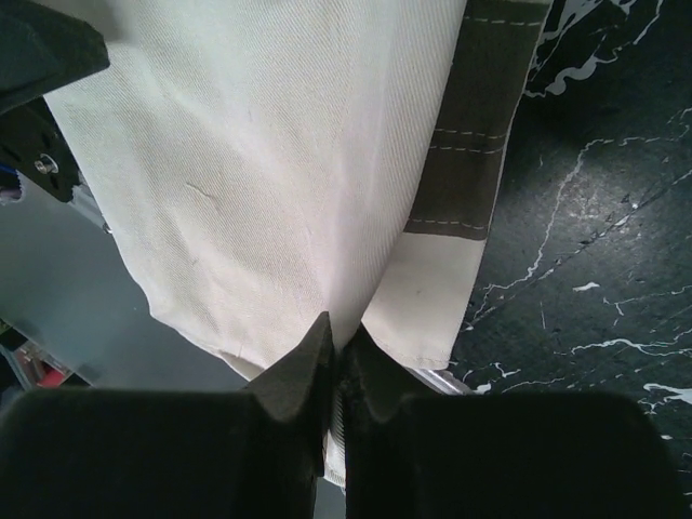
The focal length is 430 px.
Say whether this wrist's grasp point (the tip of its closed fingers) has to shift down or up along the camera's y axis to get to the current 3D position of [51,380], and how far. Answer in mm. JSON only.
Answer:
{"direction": "down", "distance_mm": 164}

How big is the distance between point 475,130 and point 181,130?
9.9 centimetres

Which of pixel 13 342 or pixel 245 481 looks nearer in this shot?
pixel 245 481

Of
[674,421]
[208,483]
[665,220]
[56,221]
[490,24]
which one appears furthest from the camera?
[56,221]

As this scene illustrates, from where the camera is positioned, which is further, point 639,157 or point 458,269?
point 458,269

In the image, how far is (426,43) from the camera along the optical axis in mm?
92

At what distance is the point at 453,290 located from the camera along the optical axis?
169 mm

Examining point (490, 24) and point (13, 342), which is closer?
point (490, 24)

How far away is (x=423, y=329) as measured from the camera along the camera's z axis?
190 millimetres

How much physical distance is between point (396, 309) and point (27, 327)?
23.38 inches

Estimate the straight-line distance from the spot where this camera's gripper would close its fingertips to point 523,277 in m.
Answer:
0.07

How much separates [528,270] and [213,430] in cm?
15.2

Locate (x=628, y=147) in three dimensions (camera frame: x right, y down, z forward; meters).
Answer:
(0.080, -0.033, 0.120)

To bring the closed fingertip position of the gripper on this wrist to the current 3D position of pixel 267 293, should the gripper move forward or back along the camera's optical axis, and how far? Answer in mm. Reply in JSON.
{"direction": "forward", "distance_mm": 34}

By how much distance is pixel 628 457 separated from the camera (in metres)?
0.03

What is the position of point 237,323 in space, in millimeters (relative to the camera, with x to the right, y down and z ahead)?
(-54, 29, 207)

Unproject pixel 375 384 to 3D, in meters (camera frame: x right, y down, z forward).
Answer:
(0.006, 0.023, 0.081)

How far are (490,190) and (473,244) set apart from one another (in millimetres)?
22

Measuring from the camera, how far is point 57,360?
1.980ft

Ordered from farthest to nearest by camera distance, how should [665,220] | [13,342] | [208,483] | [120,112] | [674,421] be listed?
[13,342]
[674,421]
[120,112]
[665,220]
[208,483]

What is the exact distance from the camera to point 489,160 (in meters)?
0.13

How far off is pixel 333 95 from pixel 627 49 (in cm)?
7.7

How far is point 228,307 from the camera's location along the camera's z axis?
0.659 ft

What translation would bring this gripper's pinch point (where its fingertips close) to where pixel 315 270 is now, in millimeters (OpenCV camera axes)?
(-10, -17, 14)

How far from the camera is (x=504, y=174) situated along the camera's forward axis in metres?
0.14

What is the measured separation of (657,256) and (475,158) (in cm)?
6.8

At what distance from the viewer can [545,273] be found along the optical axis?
15.8cm
